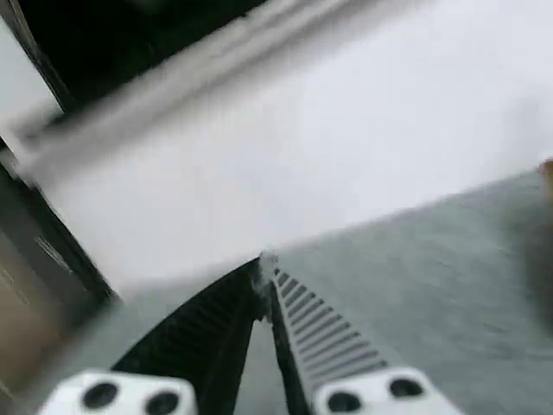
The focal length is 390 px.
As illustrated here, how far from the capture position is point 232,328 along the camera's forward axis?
98 millimetres

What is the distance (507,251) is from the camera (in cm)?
32.9

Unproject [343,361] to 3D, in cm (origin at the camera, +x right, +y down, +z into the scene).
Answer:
(1.4, 3.3, 8.3)

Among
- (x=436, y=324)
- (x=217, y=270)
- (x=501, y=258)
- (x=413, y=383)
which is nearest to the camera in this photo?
(x=413, y=383)

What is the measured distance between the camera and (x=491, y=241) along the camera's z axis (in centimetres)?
34.9

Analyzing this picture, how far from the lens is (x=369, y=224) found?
0.474 meters

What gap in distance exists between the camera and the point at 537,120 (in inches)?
15.79

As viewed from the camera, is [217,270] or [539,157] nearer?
[539,157]

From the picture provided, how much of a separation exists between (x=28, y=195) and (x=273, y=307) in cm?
61.7

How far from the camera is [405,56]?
402mm

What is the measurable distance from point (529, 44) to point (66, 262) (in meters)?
0.677

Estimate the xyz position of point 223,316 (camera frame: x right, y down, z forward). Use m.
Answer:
(-0.014, 0.028, 0.102)

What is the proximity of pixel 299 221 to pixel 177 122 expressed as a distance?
0.651 ft

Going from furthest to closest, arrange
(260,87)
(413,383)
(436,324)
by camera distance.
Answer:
(260,87) → (436,324) → (413,383)

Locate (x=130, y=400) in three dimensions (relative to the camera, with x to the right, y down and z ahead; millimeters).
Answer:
(-26, 35, 70)

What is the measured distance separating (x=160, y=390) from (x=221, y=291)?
4.1 cm

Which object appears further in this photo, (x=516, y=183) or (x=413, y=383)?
(x=516, y=183)

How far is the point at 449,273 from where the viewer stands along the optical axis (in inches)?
13.23

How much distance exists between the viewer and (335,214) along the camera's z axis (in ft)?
1.613

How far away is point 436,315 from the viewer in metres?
0.301

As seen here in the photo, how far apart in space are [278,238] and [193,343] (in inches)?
17.10

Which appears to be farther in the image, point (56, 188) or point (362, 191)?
point (56, 188)
